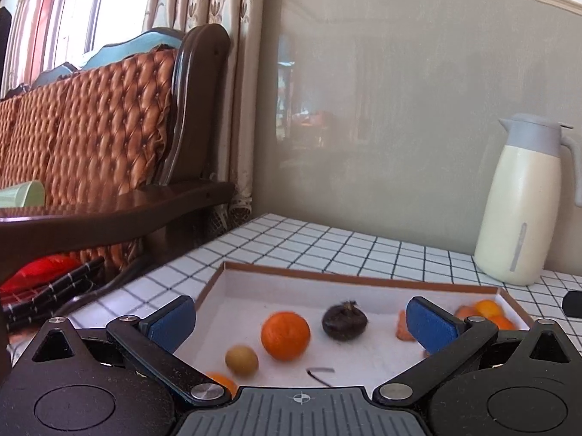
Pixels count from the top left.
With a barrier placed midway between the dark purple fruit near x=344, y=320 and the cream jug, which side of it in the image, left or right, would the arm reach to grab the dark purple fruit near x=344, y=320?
Left

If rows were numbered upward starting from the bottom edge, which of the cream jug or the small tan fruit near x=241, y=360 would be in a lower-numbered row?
The small tan fruit

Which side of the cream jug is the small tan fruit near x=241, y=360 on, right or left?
Left

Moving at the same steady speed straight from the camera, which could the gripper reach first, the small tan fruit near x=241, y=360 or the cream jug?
The small tan fruit

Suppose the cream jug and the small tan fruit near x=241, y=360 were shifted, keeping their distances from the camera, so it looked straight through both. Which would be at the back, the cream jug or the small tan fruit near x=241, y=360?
The cream jug

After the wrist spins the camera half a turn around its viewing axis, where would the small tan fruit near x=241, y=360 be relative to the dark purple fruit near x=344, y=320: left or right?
Right

